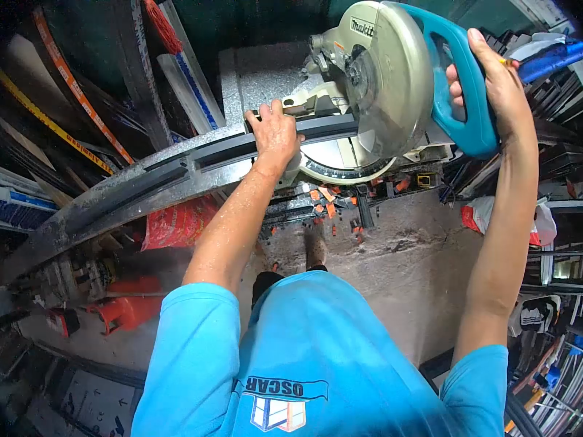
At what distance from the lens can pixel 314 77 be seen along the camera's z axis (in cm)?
50.7

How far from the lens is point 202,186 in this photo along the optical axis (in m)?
0.494

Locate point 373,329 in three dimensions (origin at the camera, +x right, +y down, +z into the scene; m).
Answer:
(0.131, 0.177, 0.310)

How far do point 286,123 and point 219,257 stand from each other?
0.289 meters

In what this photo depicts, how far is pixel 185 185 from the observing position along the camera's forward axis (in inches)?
19.53

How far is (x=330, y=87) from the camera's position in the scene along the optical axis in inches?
19.23

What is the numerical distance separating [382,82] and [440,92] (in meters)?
0.091

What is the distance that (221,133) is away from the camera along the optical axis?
0.499m

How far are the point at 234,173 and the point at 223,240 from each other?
0.924 feet

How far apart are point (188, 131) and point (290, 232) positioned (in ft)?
2.721

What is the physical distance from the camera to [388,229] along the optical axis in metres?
1.385

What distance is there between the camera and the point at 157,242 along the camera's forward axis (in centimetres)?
79.8

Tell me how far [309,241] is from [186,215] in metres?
0.744

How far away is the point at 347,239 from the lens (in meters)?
1.380

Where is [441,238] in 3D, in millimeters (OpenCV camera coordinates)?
(1071, 129, 1339)

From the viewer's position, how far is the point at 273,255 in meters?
1.385

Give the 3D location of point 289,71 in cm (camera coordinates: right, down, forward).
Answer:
(-0.7, -44.4, 57.1)
